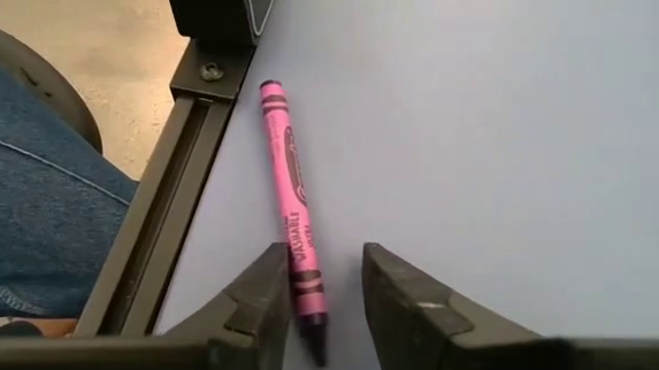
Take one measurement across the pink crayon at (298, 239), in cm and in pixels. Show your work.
Real size ≈ 9.1 cm
Edge pixels: (273, 80), (319, 366)
Size in the image = √((319 − 273)² + (366 − 80)²) = 290 px
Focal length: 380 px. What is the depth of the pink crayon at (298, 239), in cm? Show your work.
Distance from the camera = focal length × real size ÷ size in the image = 380 × 9.1 ÷ 290 = 11.9 cm
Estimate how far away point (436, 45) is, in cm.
15.0
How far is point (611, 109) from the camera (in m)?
0.14
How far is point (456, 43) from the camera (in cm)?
15.1
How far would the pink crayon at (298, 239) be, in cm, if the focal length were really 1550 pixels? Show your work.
Distance from the camera = focal length × real size ÷ size in the image = 1550 × 9.1 ÷ 290 = 48.6 cm
